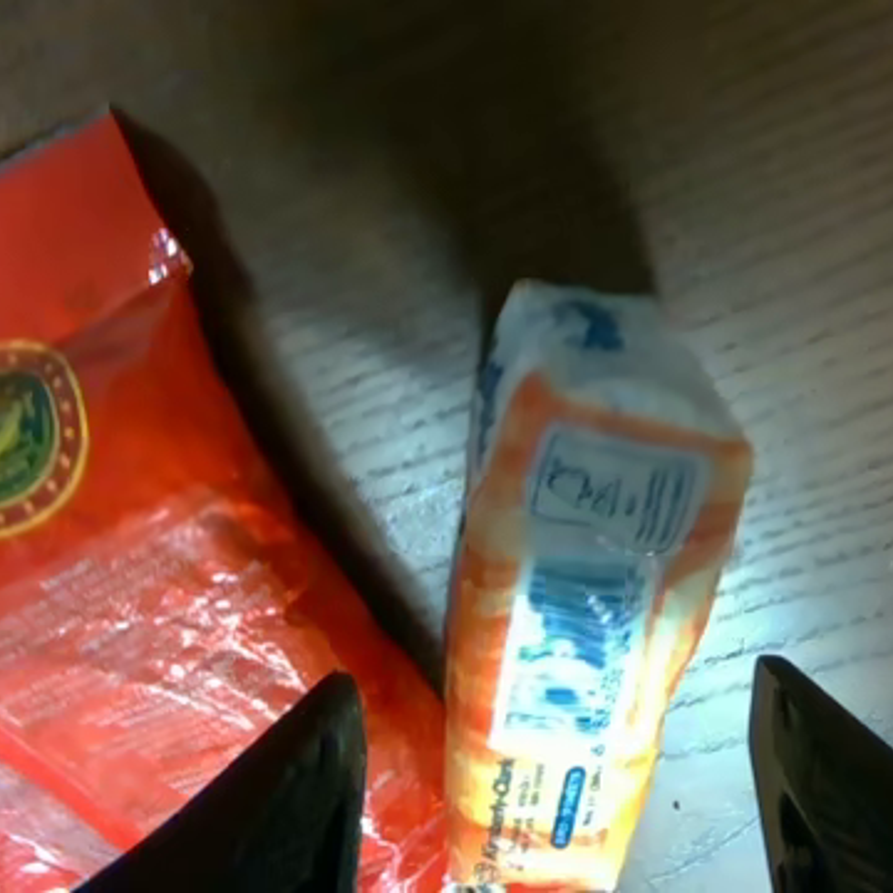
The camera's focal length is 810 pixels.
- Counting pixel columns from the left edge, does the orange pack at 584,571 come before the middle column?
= no
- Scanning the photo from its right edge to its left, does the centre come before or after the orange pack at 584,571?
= after
